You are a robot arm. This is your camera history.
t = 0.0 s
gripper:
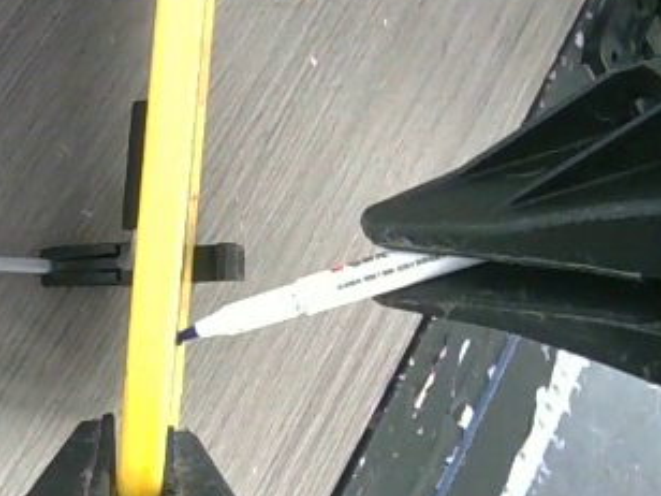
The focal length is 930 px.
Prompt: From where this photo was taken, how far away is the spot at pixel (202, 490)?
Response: About 108mm

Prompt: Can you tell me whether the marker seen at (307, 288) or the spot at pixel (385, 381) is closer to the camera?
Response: The marker seen at (307, 288)

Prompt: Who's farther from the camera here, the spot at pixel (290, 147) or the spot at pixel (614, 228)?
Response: The spot at pixel (290, 147)

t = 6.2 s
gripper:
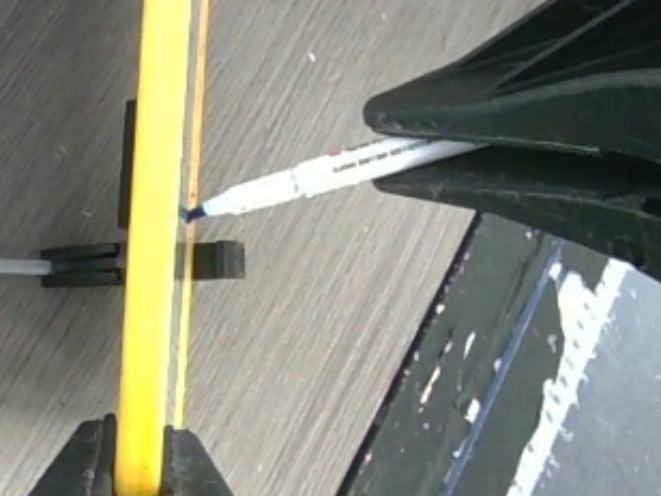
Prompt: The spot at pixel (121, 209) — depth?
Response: About 321mm

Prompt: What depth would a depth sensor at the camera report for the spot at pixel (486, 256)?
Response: About 485mm

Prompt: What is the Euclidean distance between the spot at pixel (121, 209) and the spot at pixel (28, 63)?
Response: About 58mm

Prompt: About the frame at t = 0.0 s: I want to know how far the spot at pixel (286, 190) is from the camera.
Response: About 386mm

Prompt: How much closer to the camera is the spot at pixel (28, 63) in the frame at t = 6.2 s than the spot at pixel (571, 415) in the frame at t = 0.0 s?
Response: 252mm

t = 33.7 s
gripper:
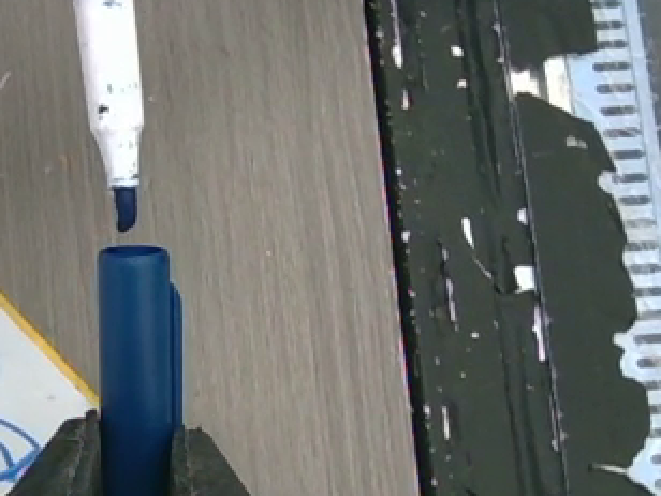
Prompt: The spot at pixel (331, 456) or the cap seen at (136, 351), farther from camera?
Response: The spot at pixel (331, 456)

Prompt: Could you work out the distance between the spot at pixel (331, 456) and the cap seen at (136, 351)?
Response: About 304mm

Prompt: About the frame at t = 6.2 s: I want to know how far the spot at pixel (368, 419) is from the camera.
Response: About 423mm

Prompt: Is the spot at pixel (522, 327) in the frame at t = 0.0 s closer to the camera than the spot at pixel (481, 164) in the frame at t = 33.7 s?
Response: Yep

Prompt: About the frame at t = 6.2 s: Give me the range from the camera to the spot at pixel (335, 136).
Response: About 406mm

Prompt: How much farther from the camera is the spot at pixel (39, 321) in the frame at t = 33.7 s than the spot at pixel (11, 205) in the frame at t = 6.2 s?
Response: 120mm

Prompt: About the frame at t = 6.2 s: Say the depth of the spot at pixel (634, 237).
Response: About 230mm

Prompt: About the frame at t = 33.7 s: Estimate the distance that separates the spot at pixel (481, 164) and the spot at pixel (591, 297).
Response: About 80mm

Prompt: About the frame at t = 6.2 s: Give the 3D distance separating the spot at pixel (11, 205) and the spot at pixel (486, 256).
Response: About 263mm

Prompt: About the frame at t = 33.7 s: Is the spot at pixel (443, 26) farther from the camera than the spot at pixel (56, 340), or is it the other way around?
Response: The spot at pixel (443, 26)

